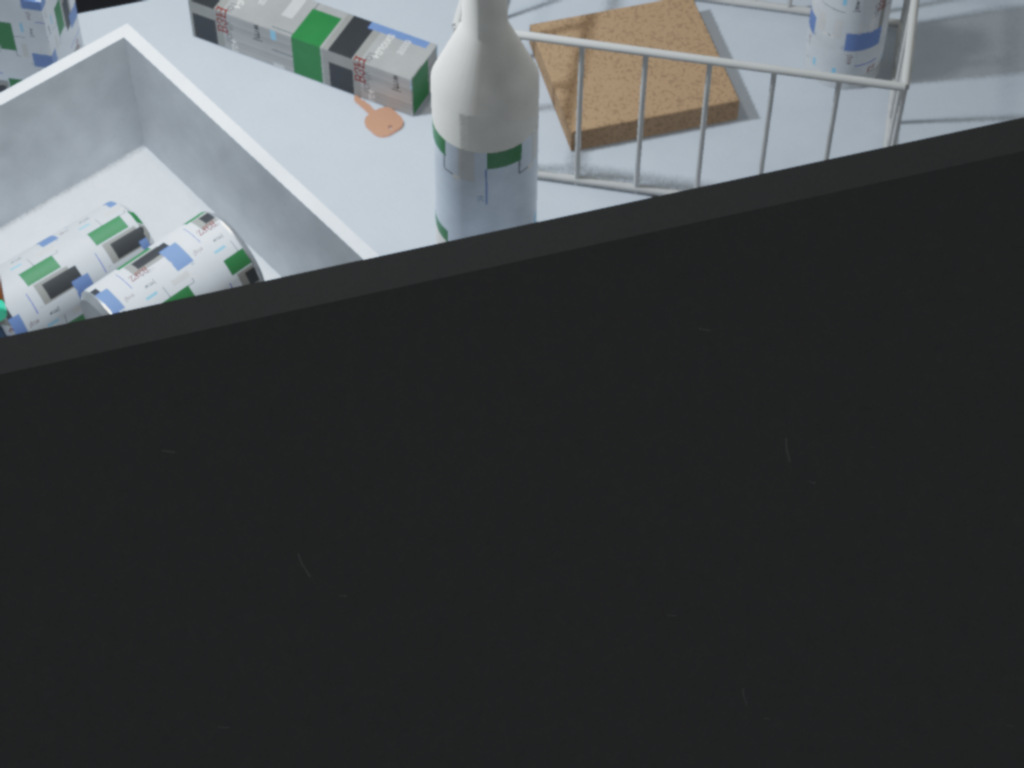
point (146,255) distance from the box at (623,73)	0.5 m
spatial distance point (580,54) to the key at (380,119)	0.2 m
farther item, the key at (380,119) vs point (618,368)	the key at (380,119)
